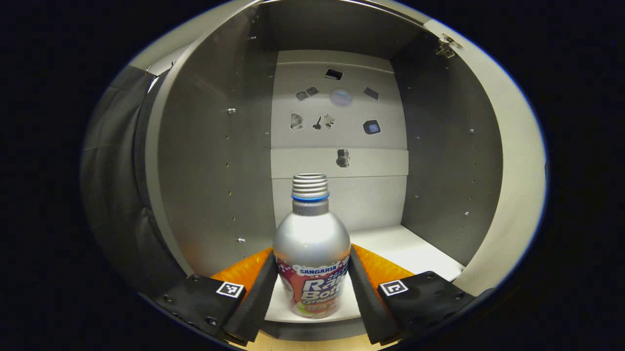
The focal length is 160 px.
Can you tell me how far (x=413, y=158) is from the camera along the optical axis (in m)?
0.34

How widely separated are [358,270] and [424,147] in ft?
1.12

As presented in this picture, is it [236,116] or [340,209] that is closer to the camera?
[236,116]

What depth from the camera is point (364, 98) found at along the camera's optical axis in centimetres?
34.9

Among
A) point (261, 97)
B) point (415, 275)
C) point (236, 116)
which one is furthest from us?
point (261, 97)

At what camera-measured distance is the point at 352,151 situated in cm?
35.4

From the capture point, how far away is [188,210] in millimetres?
84

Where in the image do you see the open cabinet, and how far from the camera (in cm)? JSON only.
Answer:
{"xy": [337, 122], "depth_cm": 35.5}

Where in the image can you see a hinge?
(447, 46)

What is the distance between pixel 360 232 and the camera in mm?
370

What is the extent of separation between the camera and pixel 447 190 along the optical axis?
0.22m

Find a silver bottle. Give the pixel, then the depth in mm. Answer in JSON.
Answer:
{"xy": [311, 243], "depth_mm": 94}

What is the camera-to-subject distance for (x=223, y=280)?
6.8 centimetres

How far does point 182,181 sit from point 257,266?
3.51 inches

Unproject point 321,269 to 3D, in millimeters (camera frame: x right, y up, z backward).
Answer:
(6, -71, -90)

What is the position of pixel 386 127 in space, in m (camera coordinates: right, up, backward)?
(0.195, 0.149, -0.361)

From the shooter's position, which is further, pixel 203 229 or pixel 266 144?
pixel 266 144

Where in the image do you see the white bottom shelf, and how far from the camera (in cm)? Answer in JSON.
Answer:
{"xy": [405, 248], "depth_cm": 25.5}

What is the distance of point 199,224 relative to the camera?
9.4 centimetres

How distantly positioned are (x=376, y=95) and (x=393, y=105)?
5.7cm

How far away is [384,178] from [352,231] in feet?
0.59
